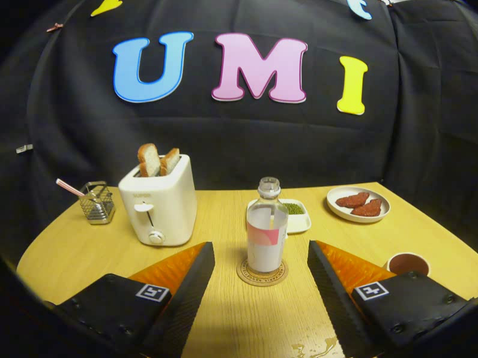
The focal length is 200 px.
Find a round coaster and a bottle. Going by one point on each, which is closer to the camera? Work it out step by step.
Round coaster: at (262, 277), depth ≈ 28.1 cm
Bottle: at (266, 228), depth ≈ 23.8 cm
Comparison: 23.8 < 28.1
Closer to the camera: bottle
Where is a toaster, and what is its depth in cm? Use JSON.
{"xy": [158, 202], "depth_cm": 29.7}
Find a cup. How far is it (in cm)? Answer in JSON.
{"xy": [408, 264], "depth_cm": 20.0}
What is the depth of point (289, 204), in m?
0.519
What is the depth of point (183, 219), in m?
0.347
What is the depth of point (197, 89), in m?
0.595
